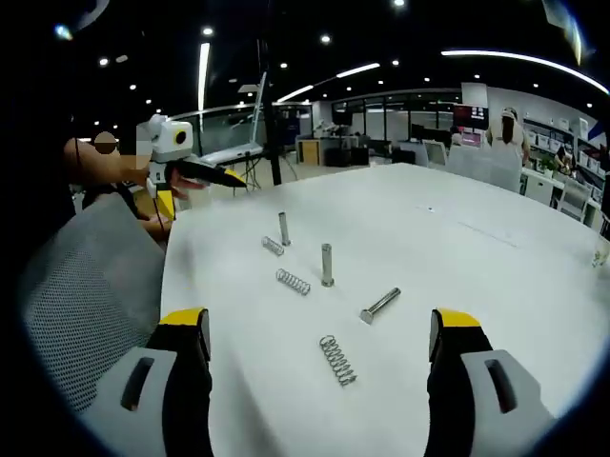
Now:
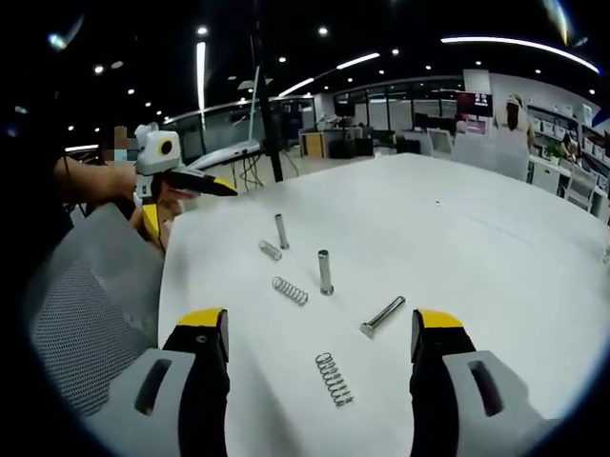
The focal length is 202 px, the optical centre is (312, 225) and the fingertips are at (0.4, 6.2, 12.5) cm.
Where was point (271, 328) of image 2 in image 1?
[275, 316]
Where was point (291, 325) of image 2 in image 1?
[294, 313]
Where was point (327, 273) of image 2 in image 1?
[329, 266]
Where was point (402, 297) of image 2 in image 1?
[398, 288]
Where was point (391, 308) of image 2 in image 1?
[389, 297]
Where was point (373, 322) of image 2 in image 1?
[372, 309]
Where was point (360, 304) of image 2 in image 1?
[360, 293]
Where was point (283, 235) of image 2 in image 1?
[285, 233]
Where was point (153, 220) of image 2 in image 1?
[169, 205]
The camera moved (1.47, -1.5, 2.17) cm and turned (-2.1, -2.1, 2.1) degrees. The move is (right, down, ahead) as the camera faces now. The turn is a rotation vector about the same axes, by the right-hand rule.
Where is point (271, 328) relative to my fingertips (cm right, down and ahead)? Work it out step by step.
Match in image 1: (275, 316)
Lens distortion: too large to triangulate
Depth ≈ 19.4 cm
Right of the camera ≈ -4.5 cm
Down from the camera ≈ 11.2 cm
From the fingertips = (right, down, depth) − fingertips = (-4.5, 11.2, 19.4) − (0.4, 6.2, 12.5) = (-4.9, 5.0, 6.9) cm
Would closing now pinch that exact spot? no
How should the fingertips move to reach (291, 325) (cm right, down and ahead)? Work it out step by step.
Match in image 1: (294, 313)
Lens distortion: too large to triangulate
Depth ≈ 19.7 cm
Right of the camera ≈ -2.3 cm
Down from the camera ≈ 10.7 cm
From the fingertips = (right, down, depth) − fingertips = (-2.3, 10.7, 19.7) − (0.4, 6.2, 12.5) = (-2.7, 4.5, 7.2) cm
Would closing now pinch that exact spot? no
